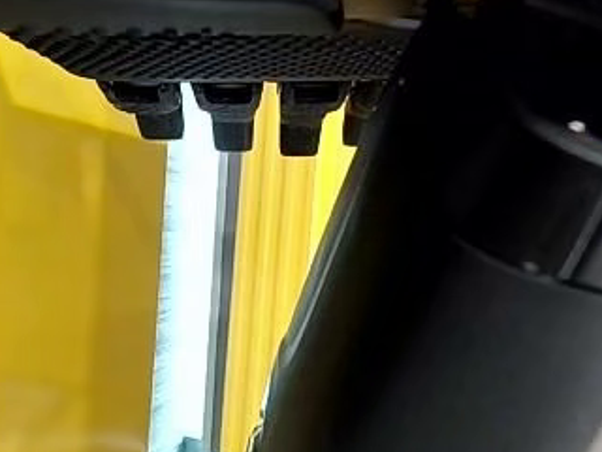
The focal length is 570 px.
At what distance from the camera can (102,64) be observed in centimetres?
9.1

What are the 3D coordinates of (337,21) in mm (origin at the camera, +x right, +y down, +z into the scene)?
(4, -24, 66)

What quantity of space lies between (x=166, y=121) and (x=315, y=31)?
9.2 cm

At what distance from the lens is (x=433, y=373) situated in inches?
2.56

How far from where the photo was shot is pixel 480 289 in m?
0.061

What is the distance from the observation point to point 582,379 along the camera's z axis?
65 mm

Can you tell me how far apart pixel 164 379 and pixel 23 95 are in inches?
21.89

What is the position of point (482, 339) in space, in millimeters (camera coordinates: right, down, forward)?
(20, 12, 63)

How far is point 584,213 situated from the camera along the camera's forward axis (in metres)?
0.055

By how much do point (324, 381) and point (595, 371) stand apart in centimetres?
3.0

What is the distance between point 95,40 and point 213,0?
0.99 inches

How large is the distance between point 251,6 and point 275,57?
0.022m

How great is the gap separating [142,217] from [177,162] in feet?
0.449

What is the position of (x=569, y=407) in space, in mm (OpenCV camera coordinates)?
(30, 20, 67)

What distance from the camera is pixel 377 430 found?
2.73 inches

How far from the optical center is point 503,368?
6.4 cm

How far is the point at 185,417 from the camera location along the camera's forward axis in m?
1.047

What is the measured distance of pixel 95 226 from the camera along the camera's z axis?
2.324ft
